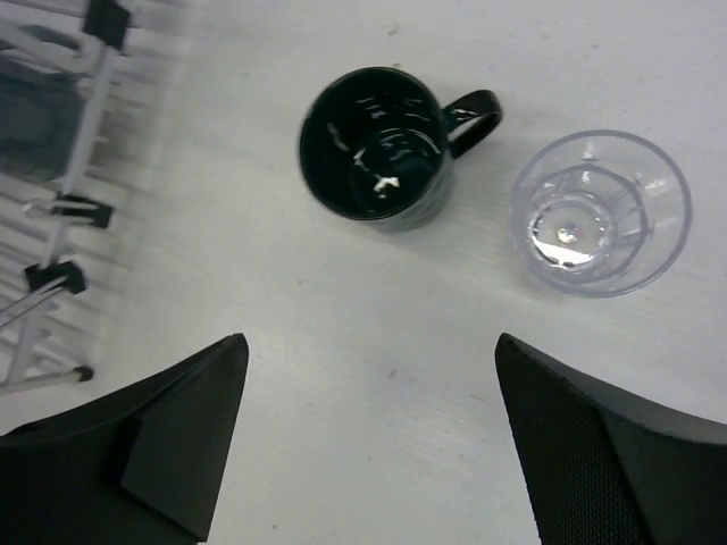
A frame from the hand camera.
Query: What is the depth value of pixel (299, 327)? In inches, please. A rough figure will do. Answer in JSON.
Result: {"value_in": 14}
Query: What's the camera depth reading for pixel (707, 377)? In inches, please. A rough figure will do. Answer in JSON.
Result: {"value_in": 11}
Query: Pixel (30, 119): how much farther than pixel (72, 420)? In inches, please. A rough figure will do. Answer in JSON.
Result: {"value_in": 9}
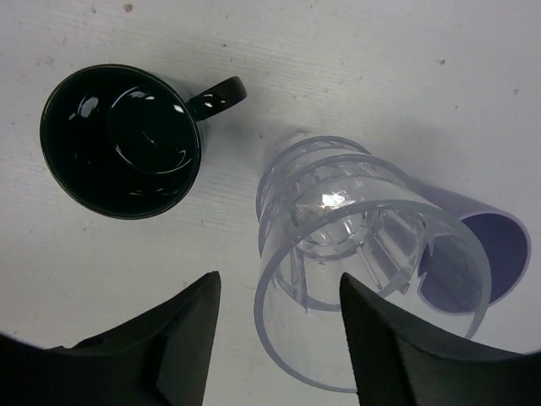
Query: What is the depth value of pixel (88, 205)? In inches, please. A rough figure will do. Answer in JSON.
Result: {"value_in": 8}
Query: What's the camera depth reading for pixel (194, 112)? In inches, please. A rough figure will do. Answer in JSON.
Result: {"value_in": 8}
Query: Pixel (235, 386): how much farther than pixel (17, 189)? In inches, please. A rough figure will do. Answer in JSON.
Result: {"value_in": 5}
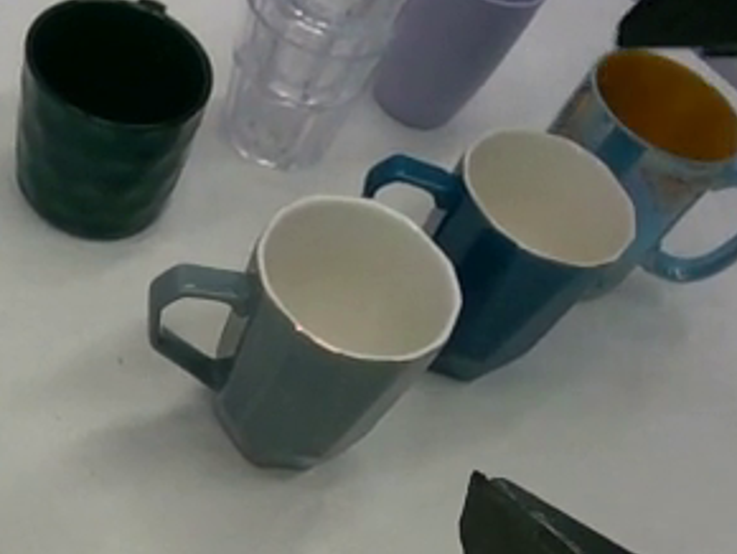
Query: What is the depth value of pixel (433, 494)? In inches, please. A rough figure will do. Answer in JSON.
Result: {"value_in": 19}
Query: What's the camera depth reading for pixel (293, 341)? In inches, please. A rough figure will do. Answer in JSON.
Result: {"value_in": 14}
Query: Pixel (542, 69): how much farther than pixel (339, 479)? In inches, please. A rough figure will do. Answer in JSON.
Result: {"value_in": 11}
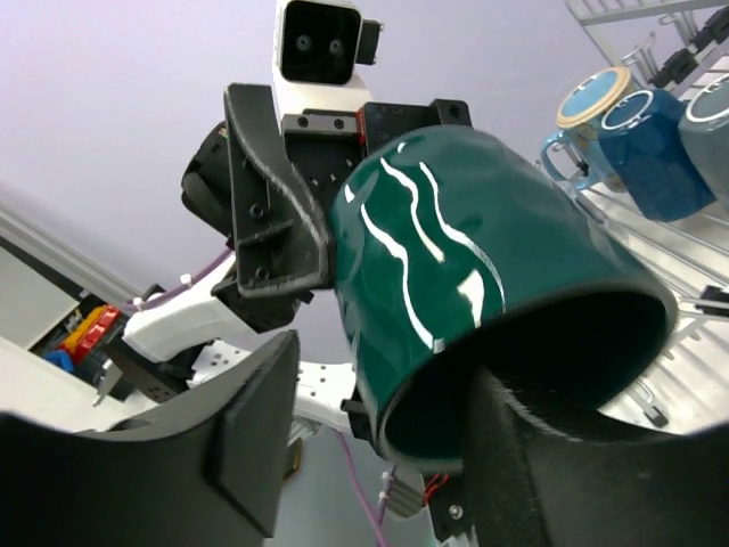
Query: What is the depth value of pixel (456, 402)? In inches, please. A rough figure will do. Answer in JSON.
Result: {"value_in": 5}
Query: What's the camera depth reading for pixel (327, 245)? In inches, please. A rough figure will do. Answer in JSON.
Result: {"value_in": 6}
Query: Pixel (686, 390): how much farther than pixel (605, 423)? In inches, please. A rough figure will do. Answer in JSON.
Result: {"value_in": 12}
